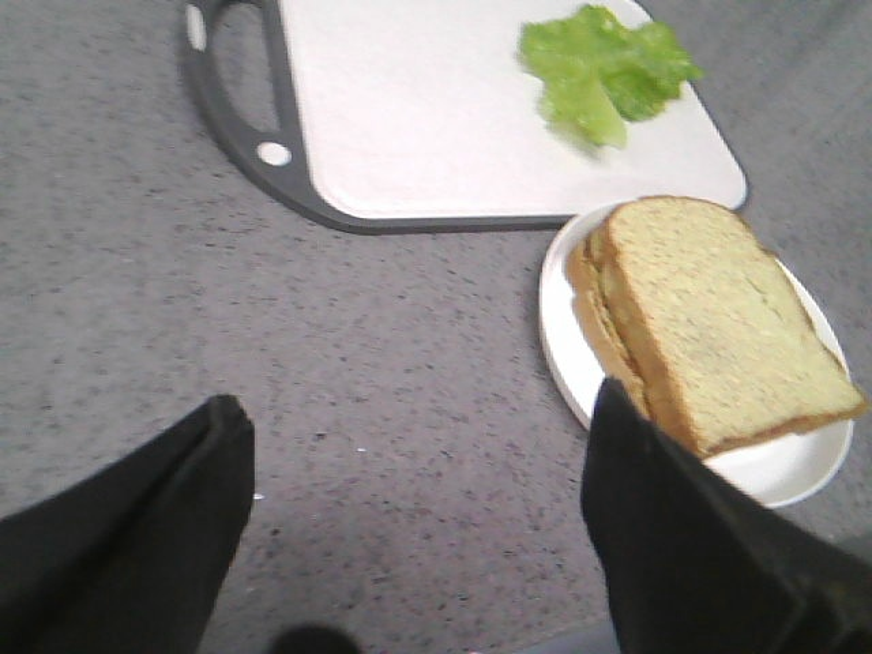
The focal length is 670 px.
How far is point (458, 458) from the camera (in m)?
0.298
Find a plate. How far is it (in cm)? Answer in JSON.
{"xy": [780, 470], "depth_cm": 34.2}
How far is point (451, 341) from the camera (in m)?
0.330
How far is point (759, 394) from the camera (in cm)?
32.3
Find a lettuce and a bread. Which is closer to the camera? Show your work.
Lettuce: pixel (606, 74), depth ≈ 45.6 cm
Bread: pixel (691, 314), depth ≈ 33.5 cm
Depths: 33.5 < 45.6
Closer to the camera: bread
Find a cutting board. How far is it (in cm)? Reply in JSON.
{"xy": [413, 130], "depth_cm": 39.3}
